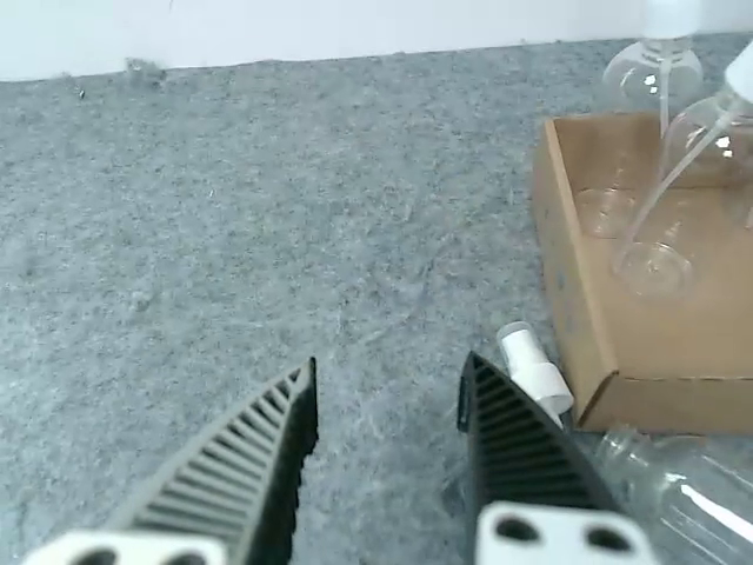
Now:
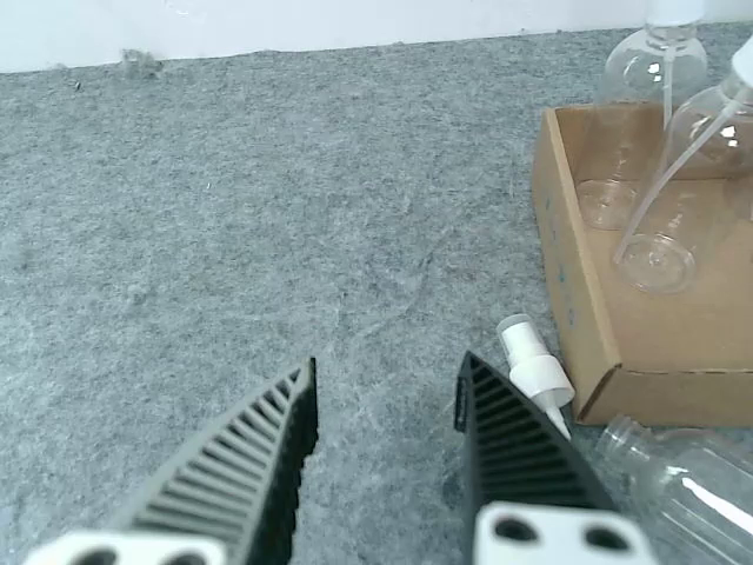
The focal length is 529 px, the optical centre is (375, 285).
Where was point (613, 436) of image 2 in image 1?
[612, 443]
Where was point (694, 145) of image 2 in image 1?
[690, 155]
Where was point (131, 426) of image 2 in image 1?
[134, 432]
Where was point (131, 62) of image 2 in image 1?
[135, 71]
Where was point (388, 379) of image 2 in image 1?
[389, 386]
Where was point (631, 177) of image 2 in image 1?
[629, 186]
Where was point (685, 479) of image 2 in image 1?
[684, 486]
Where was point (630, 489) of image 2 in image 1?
[629, 495]
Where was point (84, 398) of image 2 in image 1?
[87, 404]
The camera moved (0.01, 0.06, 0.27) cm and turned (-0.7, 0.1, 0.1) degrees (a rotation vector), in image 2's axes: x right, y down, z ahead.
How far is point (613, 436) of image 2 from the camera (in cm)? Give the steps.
Same point in image 1: (612, 443)
Lens distortion: small
Without the rotation = (612, 443) rotated by (0.7, -0.1, -0.1) degrees = (610, 435)
Parallax in x = 610 − 613 = -3 px, too small to triangulate
Depth ≈ 21.8 cm
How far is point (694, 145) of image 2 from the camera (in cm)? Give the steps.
Same point in image 1: (690, 155)
Lens distortion: small
Without the rotation = (690, 155) rotated by (0.7, -0.1, -0.1) degrees = (689, 148)
Parallax in x = 689 − 694 = -5 px, too small to triangulate
Depth ≈ 20.8 cm
